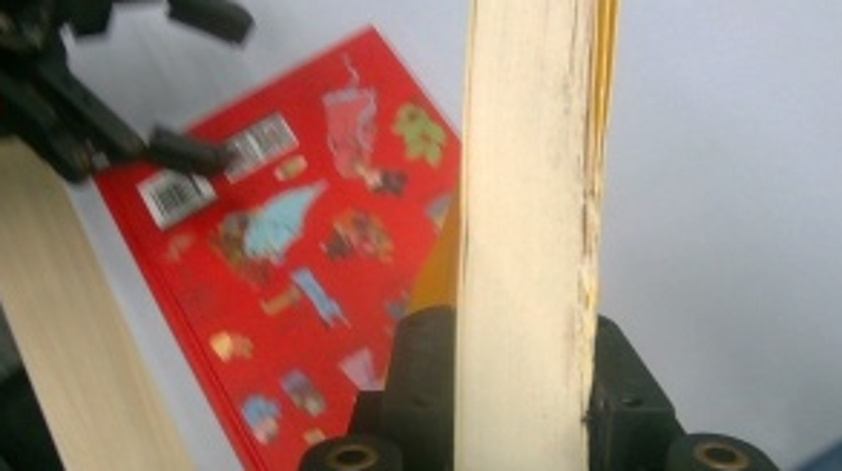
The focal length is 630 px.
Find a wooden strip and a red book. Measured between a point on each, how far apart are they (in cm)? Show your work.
Wooden strip: at (541, 10), depth ≈ 7.2 cm
Red book: at (283, 245), depth ≈ 31.4 cm
Difference across the image ≈ 9.2 cm
Depth difference = 31.4 - 7.2 = 24.2 cm
Straight-line distance = √(difference across the image² + depth difference²) = √(9.2² + 24.2²) = 25.9 cm
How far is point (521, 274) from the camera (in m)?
0.07
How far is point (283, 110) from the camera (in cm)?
33.7
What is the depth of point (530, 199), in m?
0.07
